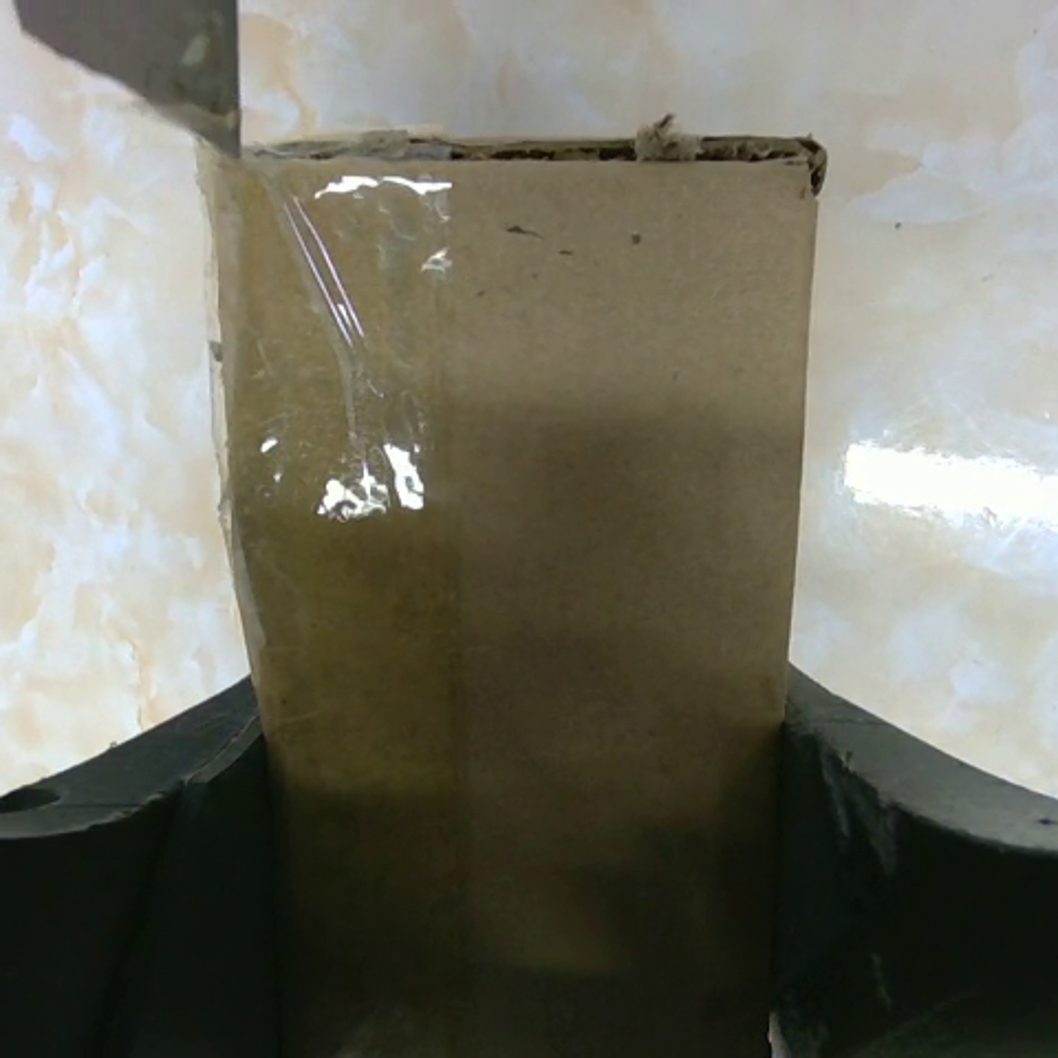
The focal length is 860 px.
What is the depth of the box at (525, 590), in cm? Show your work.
True span ~ 5.7 cm
Edges: (241, 590), (790, 590)
Span in pixels = 790 - 241 = 549 px
Depth = focal length * true span / span in pixels = 860 * 5.7 / 549 = 8.9 cm
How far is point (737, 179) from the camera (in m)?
0.080
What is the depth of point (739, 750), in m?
0.093
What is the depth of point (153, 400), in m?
0.218
